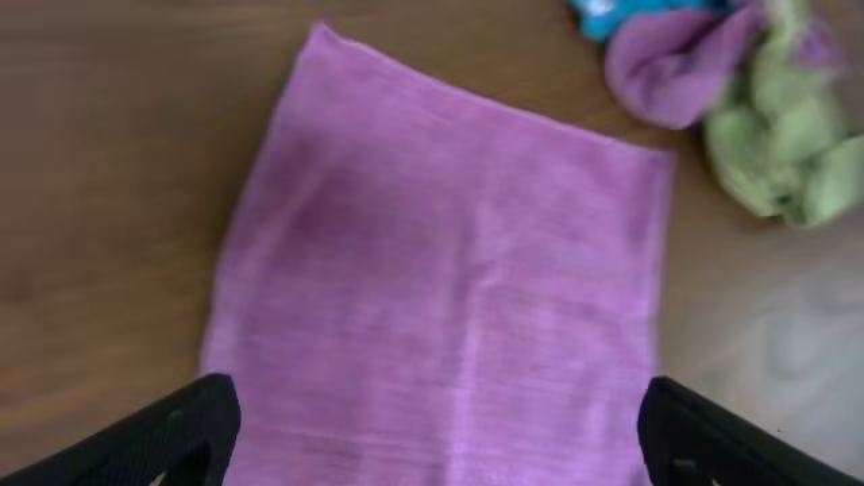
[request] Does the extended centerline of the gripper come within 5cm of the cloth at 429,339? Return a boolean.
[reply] false
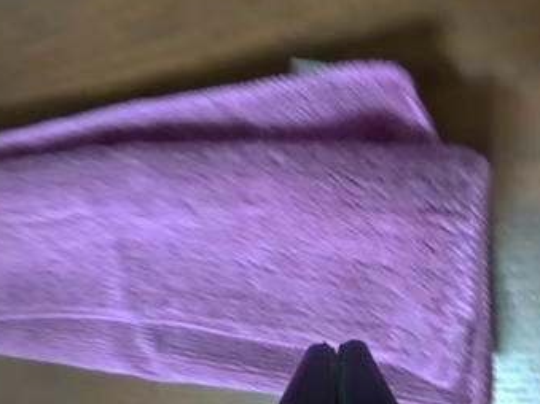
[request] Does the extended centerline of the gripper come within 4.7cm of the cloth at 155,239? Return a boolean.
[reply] false
